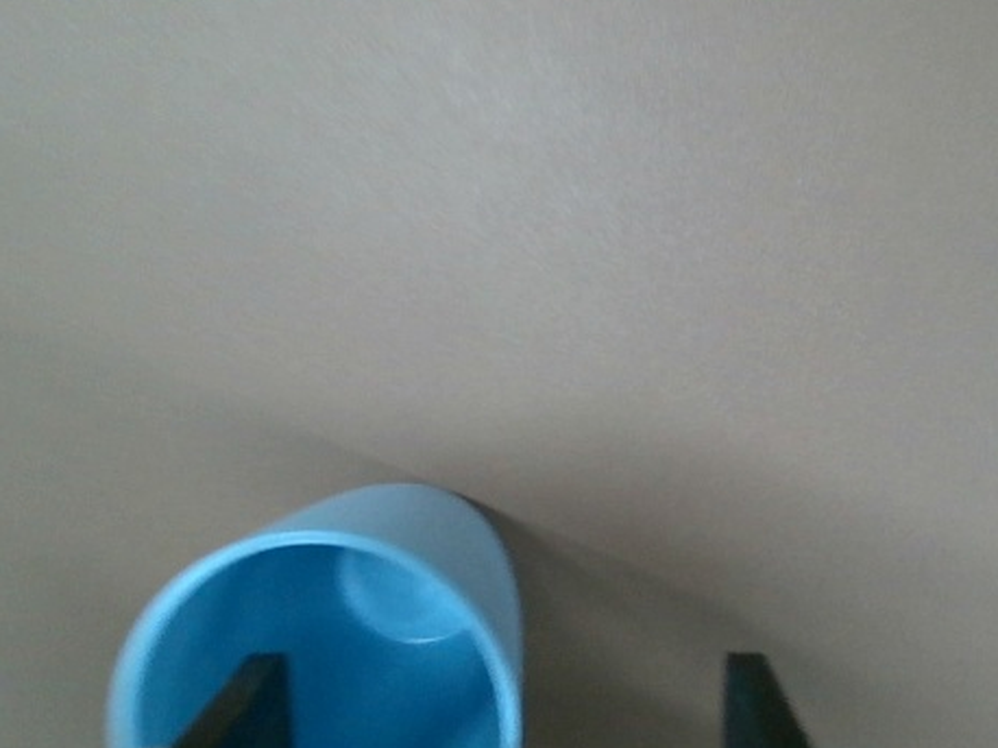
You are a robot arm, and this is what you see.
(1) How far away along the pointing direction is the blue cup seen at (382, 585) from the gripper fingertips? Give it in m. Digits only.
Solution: 0.087
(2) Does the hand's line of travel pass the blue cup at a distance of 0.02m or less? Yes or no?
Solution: No.
